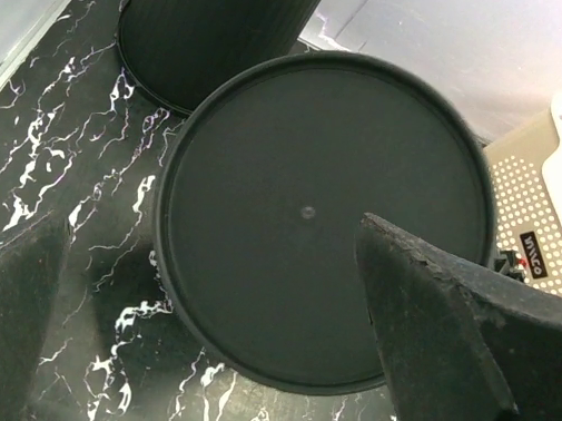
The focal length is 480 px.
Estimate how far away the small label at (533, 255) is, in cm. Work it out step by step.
Real span ≈ 5.5 cm
Edges: (526, 233), (540, 278)
Span in the image = √((540 - 526)² + (278 - 233)²) = 47 px
Depth = focal length · real span / span in the image = 480 · 5.5 / 47 = 56.2 cm
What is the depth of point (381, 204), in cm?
34.4
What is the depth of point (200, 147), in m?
0.38
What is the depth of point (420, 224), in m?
0.34
